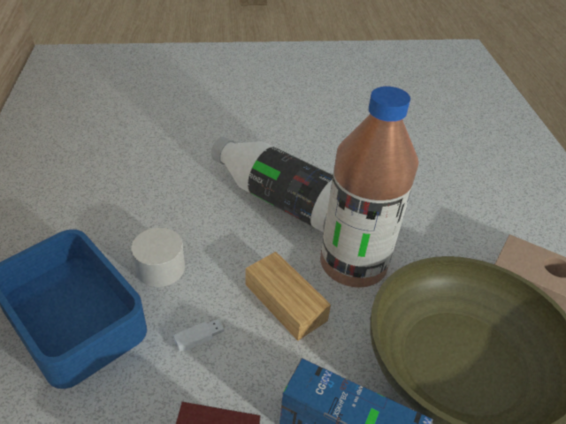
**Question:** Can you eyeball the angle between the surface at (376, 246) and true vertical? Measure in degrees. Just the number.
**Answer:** 0

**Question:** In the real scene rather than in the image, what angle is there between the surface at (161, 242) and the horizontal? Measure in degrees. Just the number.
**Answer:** 0

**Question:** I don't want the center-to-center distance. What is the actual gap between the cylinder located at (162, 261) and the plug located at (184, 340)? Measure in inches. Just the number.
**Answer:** 2.3

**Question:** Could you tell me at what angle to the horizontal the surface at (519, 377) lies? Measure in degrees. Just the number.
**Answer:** 1

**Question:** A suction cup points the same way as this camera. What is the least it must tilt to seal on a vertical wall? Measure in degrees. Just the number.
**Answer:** 44

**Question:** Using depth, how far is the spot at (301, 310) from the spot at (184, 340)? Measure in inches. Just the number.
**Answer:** 4.1

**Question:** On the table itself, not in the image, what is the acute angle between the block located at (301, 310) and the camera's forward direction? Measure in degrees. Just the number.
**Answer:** 42

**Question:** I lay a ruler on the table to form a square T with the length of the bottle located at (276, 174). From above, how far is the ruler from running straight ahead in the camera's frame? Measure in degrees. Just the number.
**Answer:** 36

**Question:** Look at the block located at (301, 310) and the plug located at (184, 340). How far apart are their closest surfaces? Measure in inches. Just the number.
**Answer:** 1.8

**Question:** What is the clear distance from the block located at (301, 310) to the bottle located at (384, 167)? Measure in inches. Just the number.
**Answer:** 1.4

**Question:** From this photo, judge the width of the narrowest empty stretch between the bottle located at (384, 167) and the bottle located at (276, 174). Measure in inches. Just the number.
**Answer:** 0.2

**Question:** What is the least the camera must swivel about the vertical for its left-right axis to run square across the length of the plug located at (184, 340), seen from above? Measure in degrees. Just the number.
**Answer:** 58

